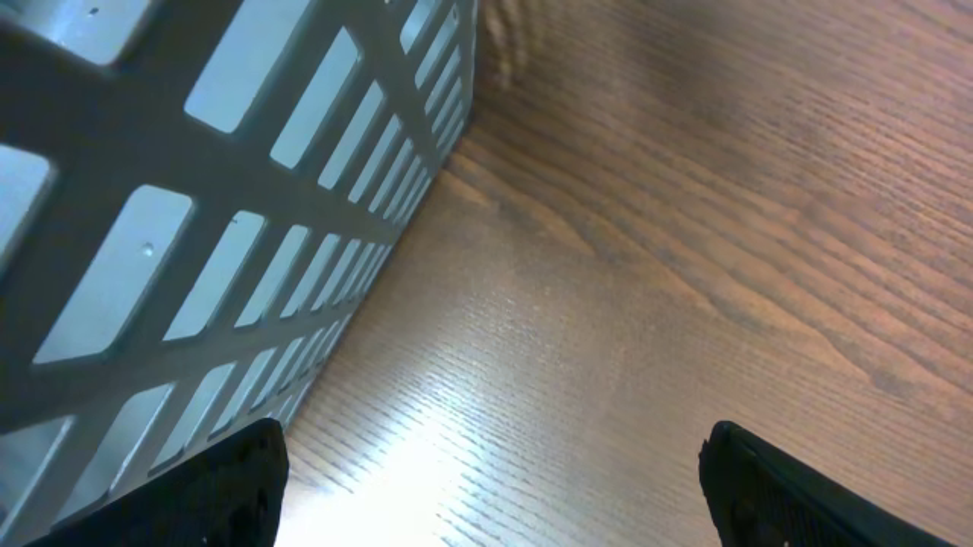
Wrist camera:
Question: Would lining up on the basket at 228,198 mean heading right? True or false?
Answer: false

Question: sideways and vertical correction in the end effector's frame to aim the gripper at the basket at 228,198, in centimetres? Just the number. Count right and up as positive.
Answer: -4.6, 4.5

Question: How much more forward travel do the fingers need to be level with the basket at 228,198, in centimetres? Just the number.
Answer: 1.6

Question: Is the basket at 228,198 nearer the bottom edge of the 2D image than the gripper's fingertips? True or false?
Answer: false

